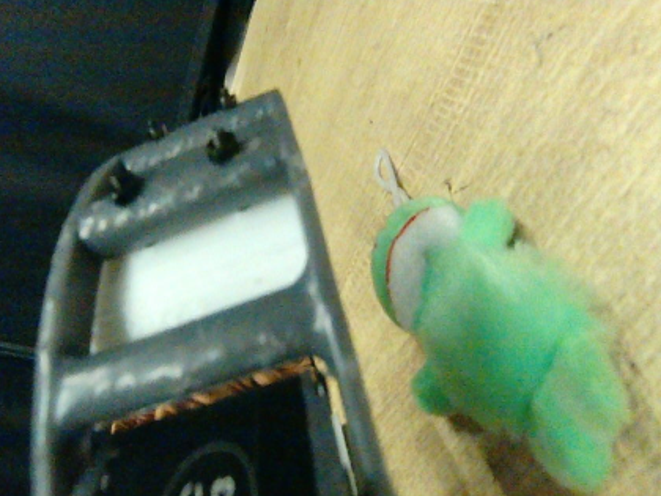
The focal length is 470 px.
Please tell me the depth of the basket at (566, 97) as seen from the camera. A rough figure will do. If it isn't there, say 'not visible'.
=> not visible
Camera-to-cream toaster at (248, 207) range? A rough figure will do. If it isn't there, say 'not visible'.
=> not visible
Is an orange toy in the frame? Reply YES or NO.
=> NO
Out of the spot at (99, 73) and the spot at (334, 33), which is closer in?
=> Should be the spot at (334, 33).
